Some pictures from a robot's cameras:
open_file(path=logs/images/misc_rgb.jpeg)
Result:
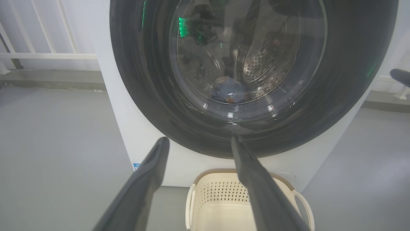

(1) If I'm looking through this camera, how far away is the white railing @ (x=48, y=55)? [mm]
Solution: 1114 millimetres
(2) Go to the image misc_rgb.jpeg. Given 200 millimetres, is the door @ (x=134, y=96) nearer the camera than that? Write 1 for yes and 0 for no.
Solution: 0
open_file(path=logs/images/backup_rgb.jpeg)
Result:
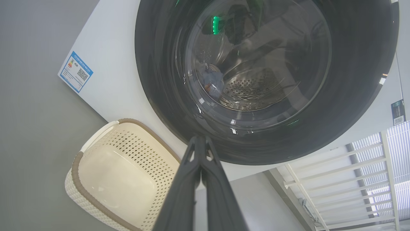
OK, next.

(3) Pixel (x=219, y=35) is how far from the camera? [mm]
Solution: 327 millimetres
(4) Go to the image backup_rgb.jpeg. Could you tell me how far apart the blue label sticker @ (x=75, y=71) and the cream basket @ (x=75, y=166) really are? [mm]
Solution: 275 millimetres
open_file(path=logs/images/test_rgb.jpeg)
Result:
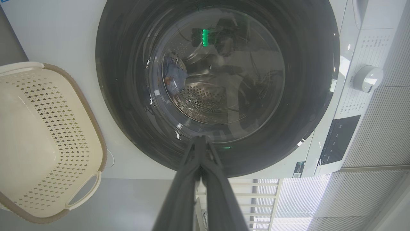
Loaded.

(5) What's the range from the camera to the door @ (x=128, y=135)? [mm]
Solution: 362 millimetres
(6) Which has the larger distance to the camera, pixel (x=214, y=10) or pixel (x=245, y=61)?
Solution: Pixel (x=245, y=61)
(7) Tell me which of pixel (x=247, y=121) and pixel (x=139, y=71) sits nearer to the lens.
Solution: Pixel (x=139, y=71)
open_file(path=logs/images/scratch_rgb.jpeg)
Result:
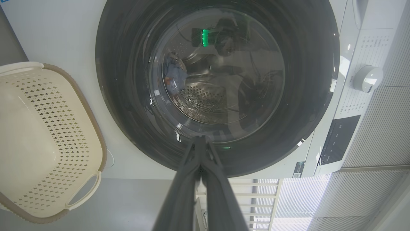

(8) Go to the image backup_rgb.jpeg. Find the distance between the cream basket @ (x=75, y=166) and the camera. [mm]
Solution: 255 millimetres
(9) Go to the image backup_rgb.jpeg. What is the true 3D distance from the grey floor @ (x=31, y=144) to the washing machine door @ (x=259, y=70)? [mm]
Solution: 530 millimetres
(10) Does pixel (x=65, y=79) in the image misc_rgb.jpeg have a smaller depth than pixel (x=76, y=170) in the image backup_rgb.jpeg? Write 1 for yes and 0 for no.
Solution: 0
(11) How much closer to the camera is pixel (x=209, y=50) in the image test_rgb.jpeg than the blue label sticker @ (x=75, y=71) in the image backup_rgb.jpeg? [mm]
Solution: 69 millimetres
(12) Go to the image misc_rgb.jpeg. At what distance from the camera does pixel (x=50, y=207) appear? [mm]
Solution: 448 millimetres
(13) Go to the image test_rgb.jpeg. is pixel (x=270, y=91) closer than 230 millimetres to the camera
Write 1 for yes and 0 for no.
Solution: 0
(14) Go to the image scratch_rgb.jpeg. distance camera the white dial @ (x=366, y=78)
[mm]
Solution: 300 millimetres
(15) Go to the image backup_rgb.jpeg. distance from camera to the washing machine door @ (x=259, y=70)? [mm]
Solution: 358 millimetres
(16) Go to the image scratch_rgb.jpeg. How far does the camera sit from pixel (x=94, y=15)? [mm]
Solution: 284 millimetres
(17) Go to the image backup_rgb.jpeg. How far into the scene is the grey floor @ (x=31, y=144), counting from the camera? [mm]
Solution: 317 millimetres
